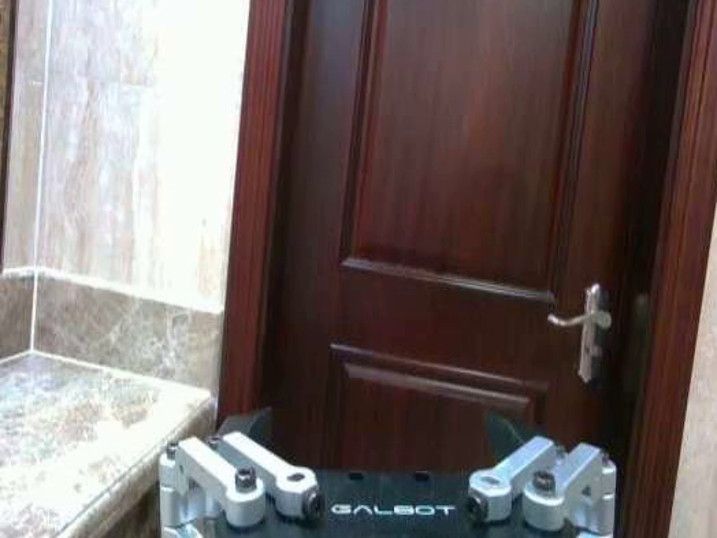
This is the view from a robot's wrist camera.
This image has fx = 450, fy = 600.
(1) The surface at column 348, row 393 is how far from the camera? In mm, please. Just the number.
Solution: 917
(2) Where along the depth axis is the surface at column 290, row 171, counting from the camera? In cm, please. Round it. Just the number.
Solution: 88
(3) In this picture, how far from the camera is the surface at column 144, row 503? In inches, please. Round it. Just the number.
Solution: 26
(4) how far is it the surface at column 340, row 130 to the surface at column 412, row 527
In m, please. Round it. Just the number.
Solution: 0.82
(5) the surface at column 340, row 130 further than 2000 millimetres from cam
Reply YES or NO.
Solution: NO
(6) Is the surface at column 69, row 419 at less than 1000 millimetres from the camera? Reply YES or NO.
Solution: YES
